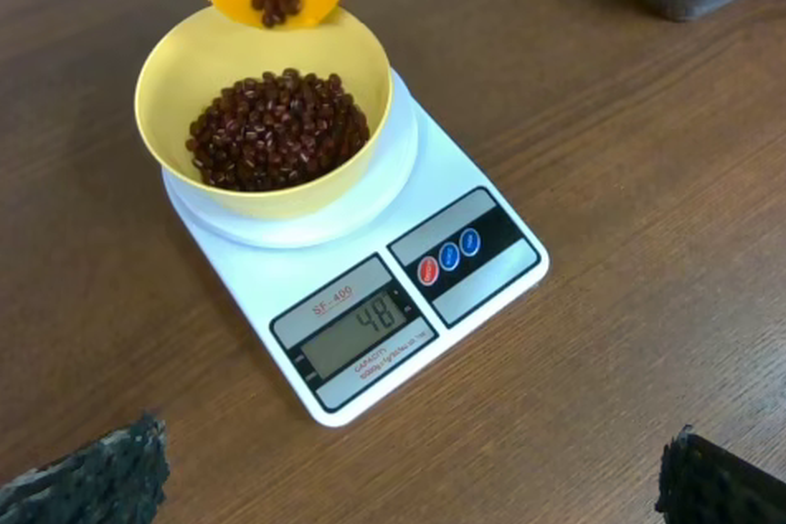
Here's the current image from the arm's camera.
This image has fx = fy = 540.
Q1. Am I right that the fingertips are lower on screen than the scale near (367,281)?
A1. yes

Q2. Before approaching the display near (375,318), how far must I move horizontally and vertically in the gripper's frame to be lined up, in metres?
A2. left by 0.023 m, down by 0.073 m

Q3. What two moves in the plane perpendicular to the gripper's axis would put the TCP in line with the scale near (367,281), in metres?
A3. left by 0.028 m, down by 0.058 m

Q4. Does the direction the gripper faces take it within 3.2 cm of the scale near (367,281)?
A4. no

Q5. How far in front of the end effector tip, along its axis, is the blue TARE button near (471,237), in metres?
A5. 0.204 m

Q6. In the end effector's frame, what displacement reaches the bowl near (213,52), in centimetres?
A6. left by 10.9 cm, up by 5.1 cm, forward by 23.1 cm

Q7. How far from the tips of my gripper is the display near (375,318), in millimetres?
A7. 184 mm

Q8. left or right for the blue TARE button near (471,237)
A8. right

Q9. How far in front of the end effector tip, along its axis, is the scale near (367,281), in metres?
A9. 0.180 m

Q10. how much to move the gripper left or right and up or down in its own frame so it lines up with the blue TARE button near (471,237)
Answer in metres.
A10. right by 0.028 m, down by 0.043 m

